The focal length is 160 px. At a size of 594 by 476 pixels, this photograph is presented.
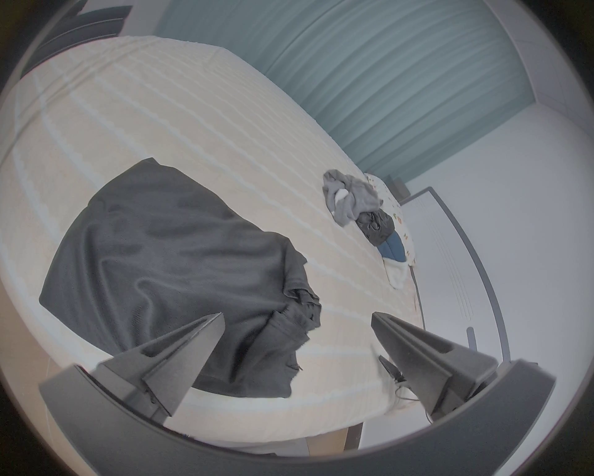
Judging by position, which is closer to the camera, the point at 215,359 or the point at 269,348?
the point at 215,359

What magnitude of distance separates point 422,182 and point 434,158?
0.303 metres

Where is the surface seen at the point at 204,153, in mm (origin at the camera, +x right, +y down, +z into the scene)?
(-155, -146, 235)

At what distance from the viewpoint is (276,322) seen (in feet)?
0.612

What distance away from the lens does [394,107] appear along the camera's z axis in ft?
3.300

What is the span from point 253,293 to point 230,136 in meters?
0.320

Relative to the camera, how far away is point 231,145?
28.9 centimetres

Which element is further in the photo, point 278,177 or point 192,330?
point 278,177

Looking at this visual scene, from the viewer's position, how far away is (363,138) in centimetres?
128.7

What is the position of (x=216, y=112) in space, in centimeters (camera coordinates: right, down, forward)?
(-18.8, -29.9, 29.7)

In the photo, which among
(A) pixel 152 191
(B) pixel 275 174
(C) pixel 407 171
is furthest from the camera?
(C) pixel 407 171

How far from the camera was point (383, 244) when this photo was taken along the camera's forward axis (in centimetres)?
60.9

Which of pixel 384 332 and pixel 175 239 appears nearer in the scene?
pixel 384 332

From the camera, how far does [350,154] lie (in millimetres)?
1429

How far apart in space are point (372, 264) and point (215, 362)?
0.521 m

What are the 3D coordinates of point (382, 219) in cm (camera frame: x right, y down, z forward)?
(32.9, -7.0, 56.4)

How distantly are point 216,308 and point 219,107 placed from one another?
0.454 m

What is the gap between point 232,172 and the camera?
0.857 feet

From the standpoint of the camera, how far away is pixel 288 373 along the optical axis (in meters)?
0.165

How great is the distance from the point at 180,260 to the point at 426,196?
5.505ft

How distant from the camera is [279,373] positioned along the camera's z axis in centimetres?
15.8

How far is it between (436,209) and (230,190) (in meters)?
1.468

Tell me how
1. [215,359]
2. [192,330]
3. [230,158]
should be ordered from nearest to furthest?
1. [192,330]
2. [215,359]
3. [230,158]
